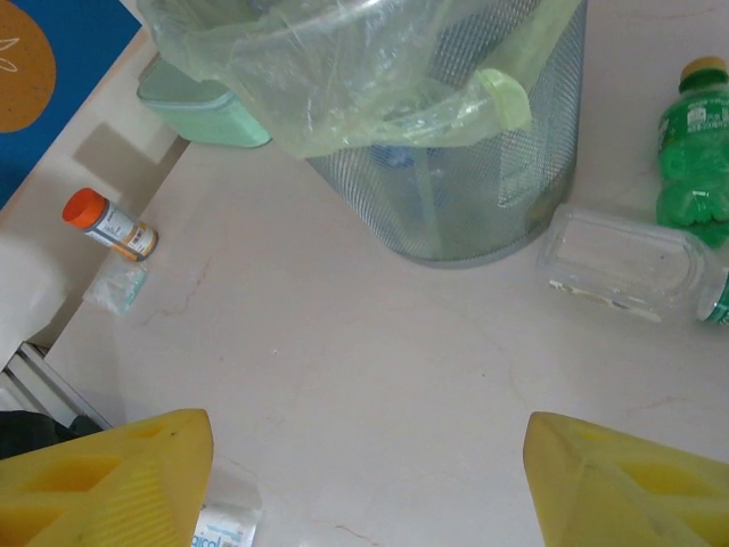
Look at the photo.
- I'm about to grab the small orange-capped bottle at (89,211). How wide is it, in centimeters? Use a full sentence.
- The true width of the small orange-capped bottle at (89,211) is 5.0 centimeters.
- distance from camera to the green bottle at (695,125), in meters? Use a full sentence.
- From the lens, the green bottle at (695,125) is about 0.326 meters away.
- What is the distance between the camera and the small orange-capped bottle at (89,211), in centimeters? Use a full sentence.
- The estimated depth of the small orange-capped bottle at (89,211) from the camera is 54.3 centimeters.
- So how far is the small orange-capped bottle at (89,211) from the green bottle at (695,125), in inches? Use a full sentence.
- The real-world distance between the small orange-capped bottle at (89,211) and the green bottle at (695,125) is approximately 24.4 inches.
